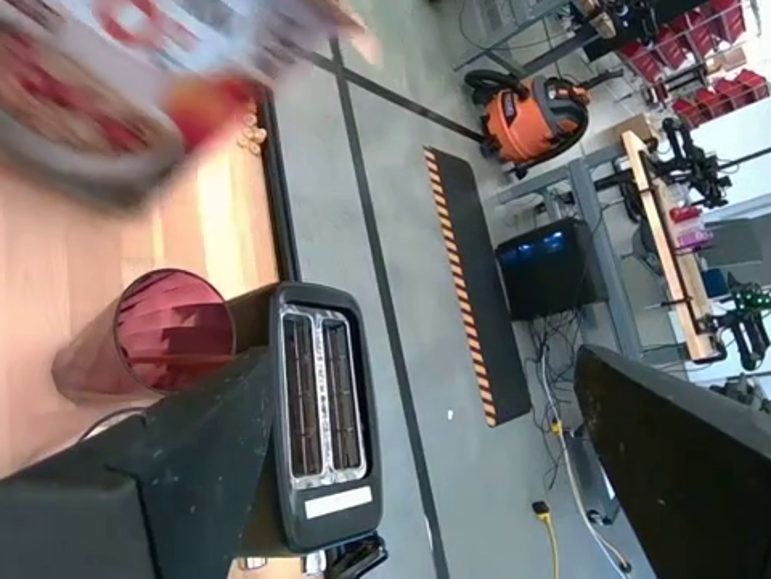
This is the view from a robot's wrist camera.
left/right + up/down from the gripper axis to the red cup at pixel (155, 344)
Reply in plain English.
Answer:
Move 18.8 centimeters left and 13.8 centimeters down.
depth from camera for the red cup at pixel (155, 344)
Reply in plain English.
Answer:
I'd estimate 41.9 centimeters.
